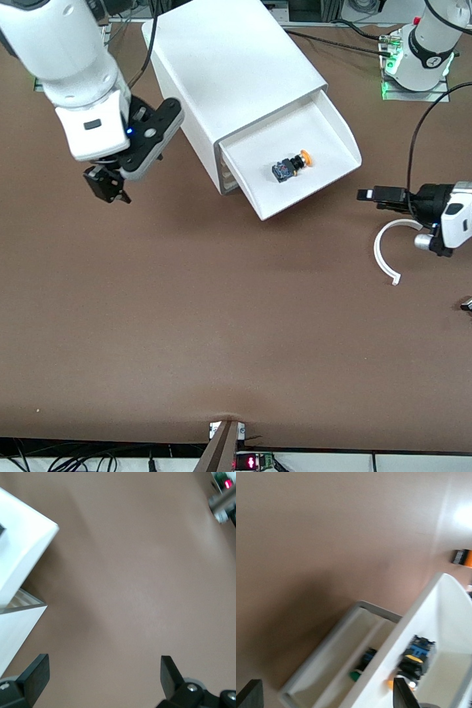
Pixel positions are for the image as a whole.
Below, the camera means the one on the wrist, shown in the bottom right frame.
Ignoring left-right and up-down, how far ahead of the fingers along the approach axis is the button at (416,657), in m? 0.150 m.
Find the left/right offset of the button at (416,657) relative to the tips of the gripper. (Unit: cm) Right: 11.5 cm.
